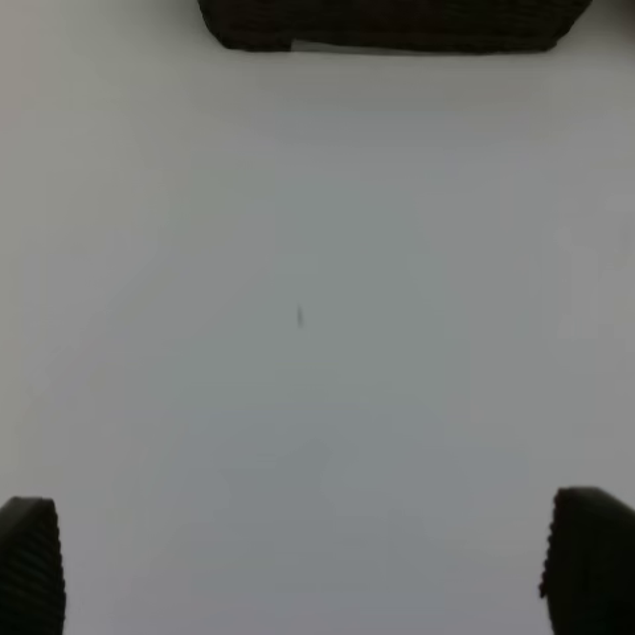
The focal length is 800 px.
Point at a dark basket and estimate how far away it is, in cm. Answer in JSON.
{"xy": [250, 25], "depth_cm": 49.5}
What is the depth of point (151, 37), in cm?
51.0
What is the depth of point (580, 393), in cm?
40.7
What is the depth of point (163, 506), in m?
0.35
